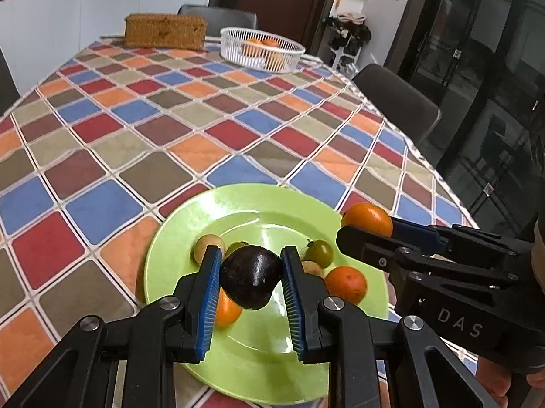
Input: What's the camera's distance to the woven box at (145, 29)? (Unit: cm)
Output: The camera is 65.7 centimeters from the woven box at (145, 29).
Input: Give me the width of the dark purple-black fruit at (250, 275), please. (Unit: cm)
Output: 2.4 centimeters or so.
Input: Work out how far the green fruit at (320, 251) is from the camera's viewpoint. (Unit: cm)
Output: Around 23.6 centimeters.
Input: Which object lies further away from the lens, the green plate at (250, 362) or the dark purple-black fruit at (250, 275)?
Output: The green plate is more distant.
